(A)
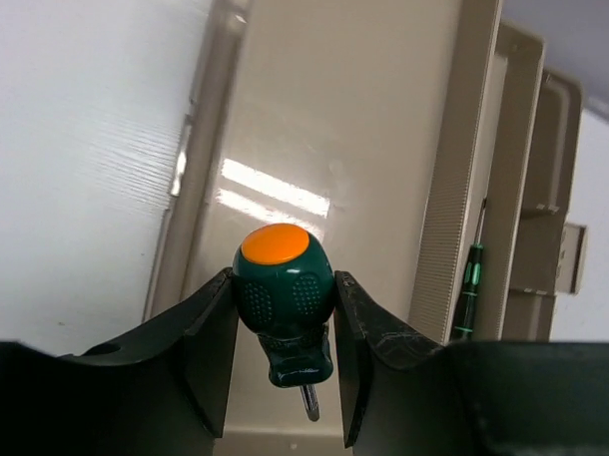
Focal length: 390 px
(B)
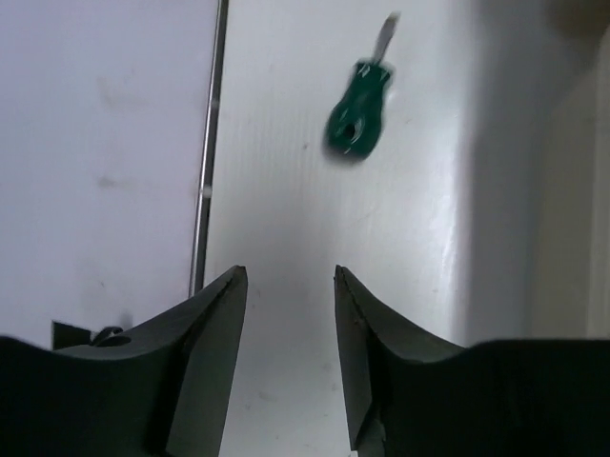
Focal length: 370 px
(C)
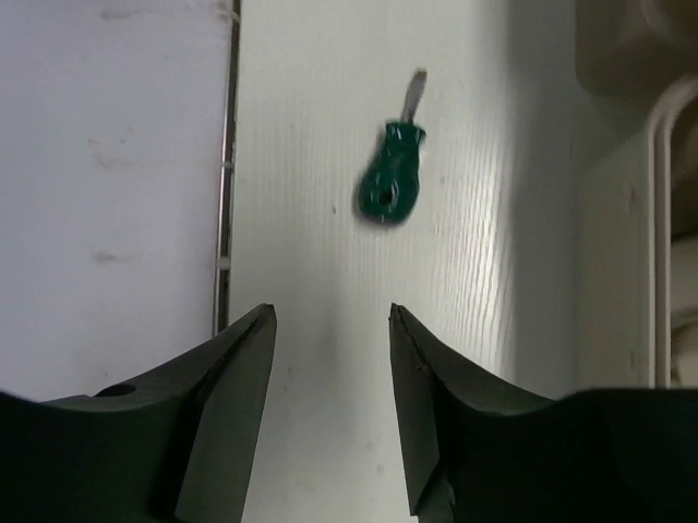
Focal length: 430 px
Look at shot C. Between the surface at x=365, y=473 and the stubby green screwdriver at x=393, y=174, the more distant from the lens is the surface at x=365, y=473.
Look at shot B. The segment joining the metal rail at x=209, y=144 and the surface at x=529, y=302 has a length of 24.0 centimeters.
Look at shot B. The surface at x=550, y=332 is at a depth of 22.7 centimeters.
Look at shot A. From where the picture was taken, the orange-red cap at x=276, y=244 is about 13.2 centimeters away.
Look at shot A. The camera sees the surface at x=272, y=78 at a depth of 25.8 centimeters.
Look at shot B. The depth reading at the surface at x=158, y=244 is 28.3 centimeters.
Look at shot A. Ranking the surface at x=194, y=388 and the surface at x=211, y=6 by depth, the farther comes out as the surface at x=211, y=6.
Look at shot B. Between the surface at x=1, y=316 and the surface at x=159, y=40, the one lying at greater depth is the surface at x=1, y=316.
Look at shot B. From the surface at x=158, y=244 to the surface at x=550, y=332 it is 27.4 centimeters.
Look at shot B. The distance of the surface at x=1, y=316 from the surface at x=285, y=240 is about 26.7 centimeters.
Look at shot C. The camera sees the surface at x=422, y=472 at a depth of 8.7 centimeters.
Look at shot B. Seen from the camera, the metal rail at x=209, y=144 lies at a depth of 27.2 centimeters.
